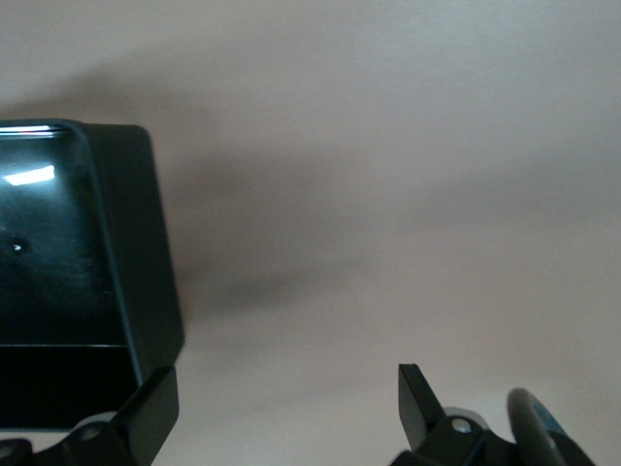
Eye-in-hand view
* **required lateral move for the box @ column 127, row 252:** left
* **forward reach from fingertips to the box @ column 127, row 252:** 4 inches
